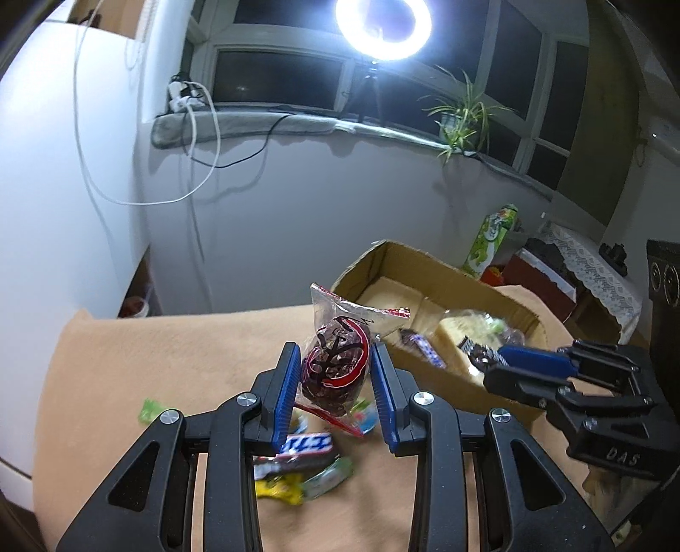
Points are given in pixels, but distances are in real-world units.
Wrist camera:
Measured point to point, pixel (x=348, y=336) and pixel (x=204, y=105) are 24.8 in apart.
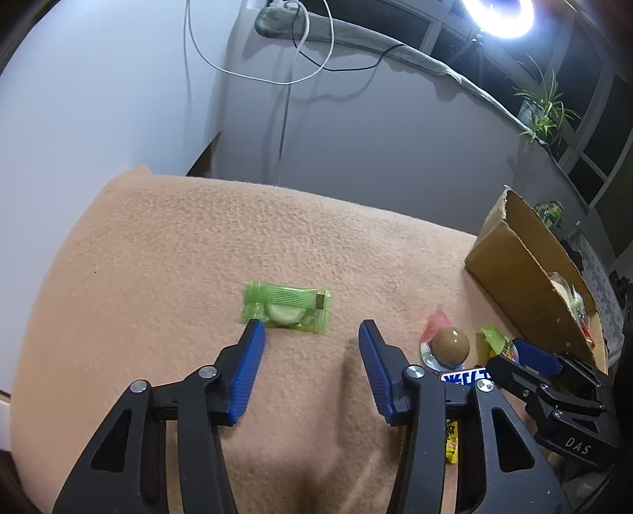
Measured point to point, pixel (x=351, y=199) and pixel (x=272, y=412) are 25.3 in apart.
